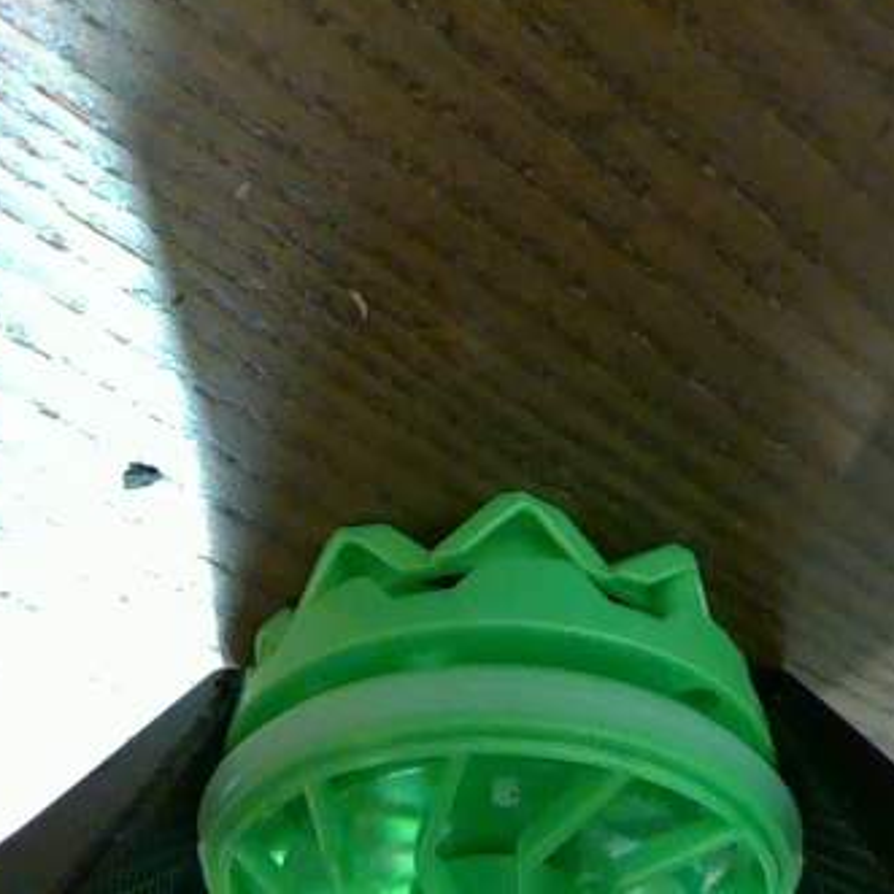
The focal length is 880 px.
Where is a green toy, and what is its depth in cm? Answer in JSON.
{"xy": [498, 735], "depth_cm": 6.6}
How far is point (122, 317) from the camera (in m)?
0.069
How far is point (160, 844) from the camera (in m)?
0.071
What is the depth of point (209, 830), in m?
0.074
